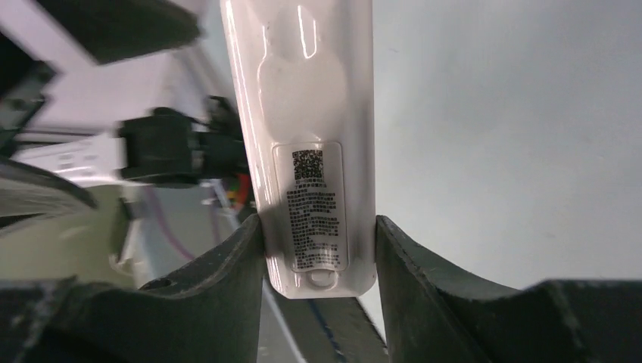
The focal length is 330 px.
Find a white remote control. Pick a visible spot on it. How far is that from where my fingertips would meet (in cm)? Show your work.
Where the fingertips would meet: at (322, 220), depth: about 14.9 cm
White remote control: at (306, 143), depth: about 11.3 cm
Forward = object depth - fingertip depth = 11.3 - 14.9 = -3.6 cm
Right of the fingertips: about -0.5 cm
Down from the fingertips: about -3.1 cm
Straight-line distance = sqrt(forward^2 + right^2 + down^2) = sqrt((-3.6)^2 + (-0.5)^2 + (-3.1)^2) = 4.8 cm
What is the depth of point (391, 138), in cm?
29.9
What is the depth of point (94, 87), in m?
0.601
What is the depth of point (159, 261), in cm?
66.9
